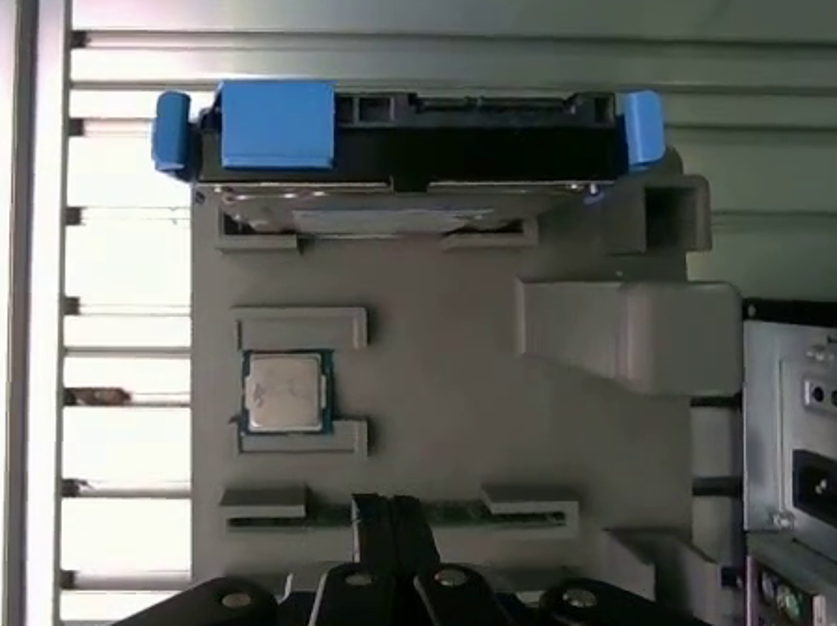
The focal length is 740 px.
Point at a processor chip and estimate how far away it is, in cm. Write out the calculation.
Position in the image: (284, 382)
Edges: (245, 394), (325, 394)
Span in pixels = 325 - 245 = 80 px
Physical span ~ 3.3 cm
Distance from the camera = focal length * physical span / span in pixels = 740 * 3.3 / 80 = 30.5 cm
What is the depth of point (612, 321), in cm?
19.9
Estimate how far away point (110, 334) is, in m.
0.325
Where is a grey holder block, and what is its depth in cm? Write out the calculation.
Position in the image: (260, 326)
Edges: (235, 329), (368, 329)
Span in pixels = 368 - 235 = 133 px
Physical span ~ 5.5 cm
Distance from the camera = focal length * physical span / span in pixels = 740 * 5.5 / 133 = 30.6 cm
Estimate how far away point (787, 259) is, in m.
0.334
